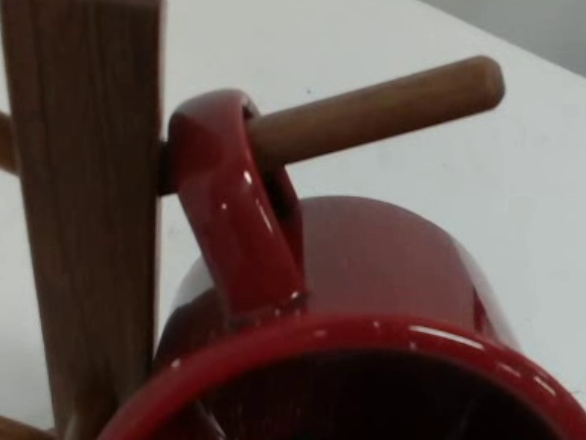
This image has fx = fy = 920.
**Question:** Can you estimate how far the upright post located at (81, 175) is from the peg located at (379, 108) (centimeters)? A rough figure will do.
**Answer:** 5 centimeters.

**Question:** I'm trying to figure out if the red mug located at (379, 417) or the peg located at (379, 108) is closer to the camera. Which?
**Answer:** The peg.

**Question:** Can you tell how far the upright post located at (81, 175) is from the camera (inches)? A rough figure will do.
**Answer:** 6 inches.

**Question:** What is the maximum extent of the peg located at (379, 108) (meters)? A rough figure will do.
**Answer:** 0.04 meters.

